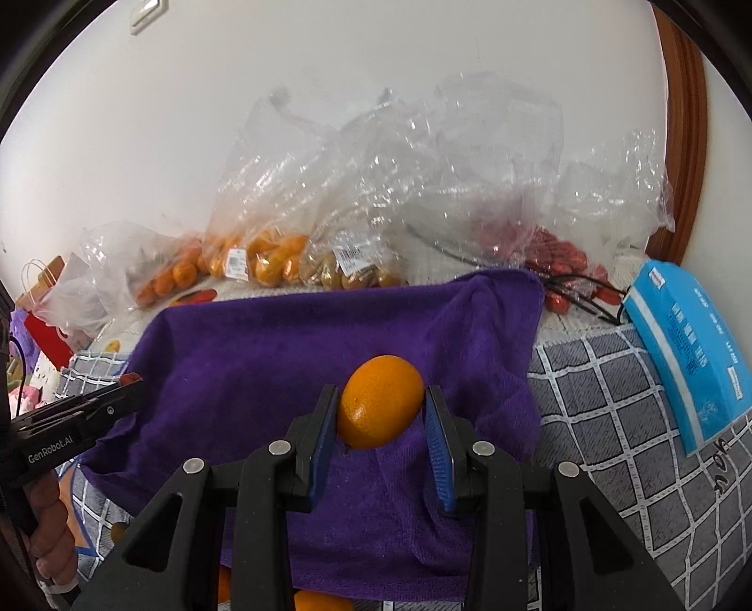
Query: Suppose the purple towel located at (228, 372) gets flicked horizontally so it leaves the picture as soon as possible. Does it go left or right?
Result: left
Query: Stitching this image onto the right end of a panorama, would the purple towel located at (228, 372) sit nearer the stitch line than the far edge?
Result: yes
